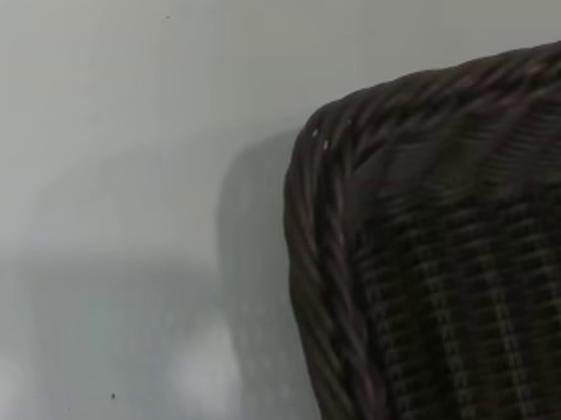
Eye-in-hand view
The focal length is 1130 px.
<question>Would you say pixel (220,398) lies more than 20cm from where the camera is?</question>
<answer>yes</answer>
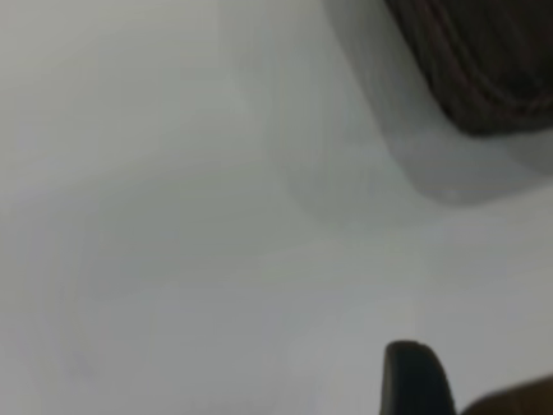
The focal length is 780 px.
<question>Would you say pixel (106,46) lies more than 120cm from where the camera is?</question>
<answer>no</answer>
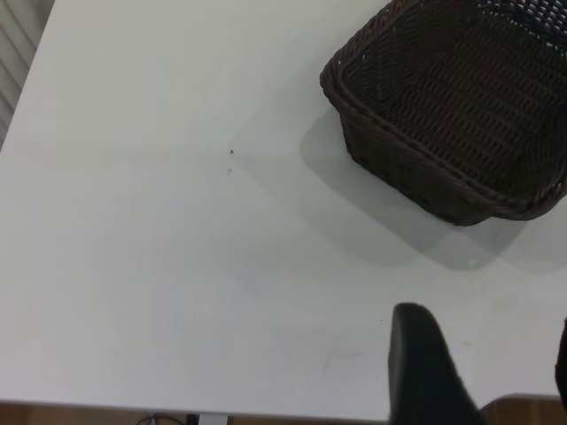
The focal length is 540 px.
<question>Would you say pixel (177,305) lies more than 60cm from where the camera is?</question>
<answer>no</answer>
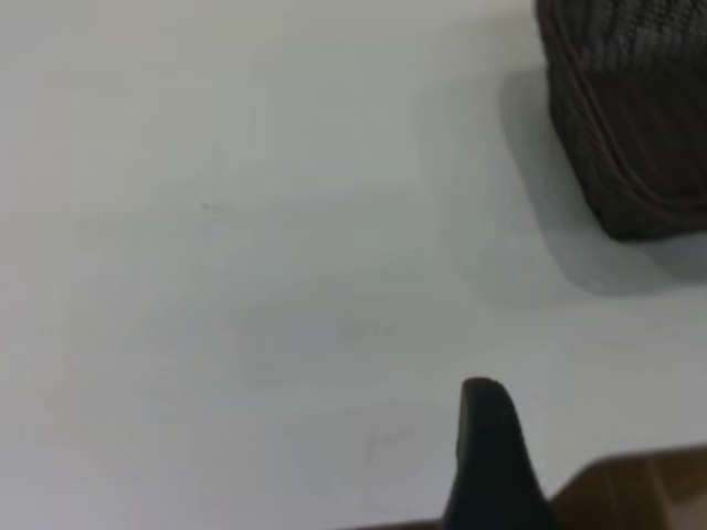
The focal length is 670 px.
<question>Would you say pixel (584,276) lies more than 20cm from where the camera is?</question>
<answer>yes</answer>
